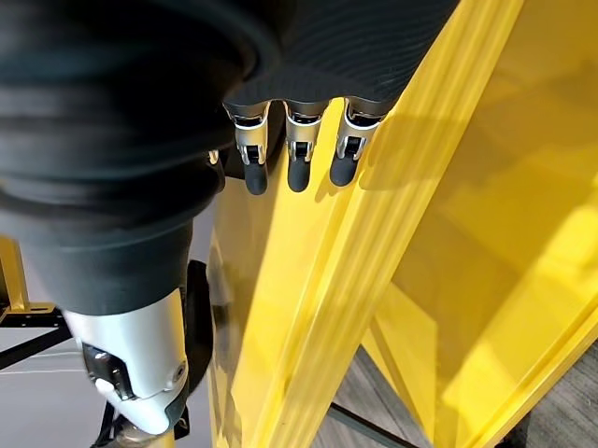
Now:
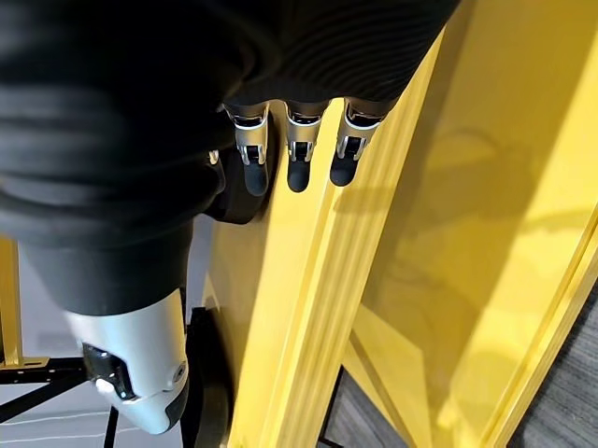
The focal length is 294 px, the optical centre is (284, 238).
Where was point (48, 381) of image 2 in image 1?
[55, 326]
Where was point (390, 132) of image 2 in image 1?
[462, 59]
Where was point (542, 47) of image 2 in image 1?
out of view
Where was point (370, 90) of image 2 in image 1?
on the gripper
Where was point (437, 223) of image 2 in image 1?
[474, 187]
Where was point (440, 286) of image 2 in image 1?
[467, 258]
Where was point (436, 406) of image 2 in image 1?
[445, 379]
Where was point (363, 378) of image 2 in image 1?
[370, 342]
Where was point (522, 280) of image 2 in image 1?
[567, 260]
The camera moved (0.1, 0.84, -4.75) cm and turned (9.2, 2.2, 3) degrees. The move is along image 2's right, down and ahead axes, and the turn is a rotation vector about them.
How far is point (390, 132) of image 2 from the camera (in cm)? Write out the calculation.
In image 1: (462, 59)
Lens distortion: small
With the camera's turn undone = (462, 59) rotated by (-9.2, -2.2, -3) degrees = (426, 114)
Disparity in x = 426 − 390 = 36 px
Pixels from centre = 426 − 284 = 142 px
Depth = (focal length × move right − pixels from centre × move ahead) ÷ disparity = (294 × 0.1 − 142 × (-4.75)) ÷ 36 = (29.4 − (-674.5)) ÷ 36 = 703.9 ÷ 36 = 19.6 cm
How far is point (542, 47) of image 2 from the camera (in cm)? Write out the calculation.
In image 1: out of view, so can't triangulate
Depth by eye ≈ 38.3 cm
